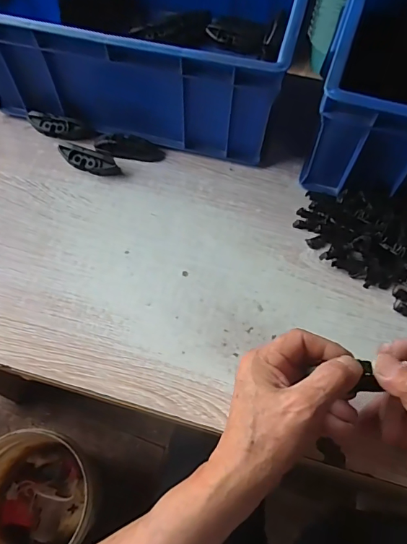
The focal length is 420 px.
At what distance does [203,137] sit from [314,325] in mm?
240

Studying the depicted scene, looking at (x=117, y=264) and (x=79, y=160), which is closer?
(x=117, y=264)

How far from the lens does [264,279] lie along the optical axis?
0.424 m

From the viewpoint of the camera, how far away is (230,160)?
49.2 cm

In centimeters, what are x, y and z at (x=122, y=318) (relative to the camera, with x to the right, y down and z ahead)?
(-7.9, 4.6, 39.8)

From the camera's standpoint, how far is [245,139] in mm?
466

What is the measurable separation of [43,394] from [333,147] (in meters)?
0.950

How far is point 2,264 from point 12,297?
0.135 ft

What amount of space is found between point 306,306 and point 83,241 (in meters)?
0.239

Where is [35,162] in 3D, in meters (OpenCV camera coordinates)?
(-0.195, -0.126, 0.488)

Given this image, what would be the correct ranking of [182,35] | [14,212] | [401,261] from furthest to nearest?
[182,35] > [14,212] > [401,261]

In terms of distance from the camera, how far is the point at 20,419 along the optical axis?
3.476ft

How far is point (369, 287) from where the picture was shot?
1.389 ft

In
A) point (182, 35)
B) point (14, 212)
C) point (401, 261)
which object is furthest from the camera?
point (182, 35)

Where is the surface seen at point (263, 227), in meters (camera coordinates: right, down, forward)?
(0.063, -0.046, 0.452)

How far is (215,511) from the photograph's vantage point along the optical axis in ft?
0.882

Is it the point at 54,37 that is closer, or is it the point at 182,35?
the point at 54,37

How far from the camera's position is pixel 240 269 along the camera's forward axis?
1.408 feet

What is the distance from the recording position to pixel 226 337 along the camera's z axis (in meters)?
0.392

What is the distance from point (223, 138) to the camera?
462 millimetres

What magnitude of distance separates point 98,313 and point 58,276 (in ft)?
0.199

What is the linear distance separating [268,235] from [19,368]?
280 millimetres

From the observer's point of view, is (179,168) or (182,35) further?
(182,35)
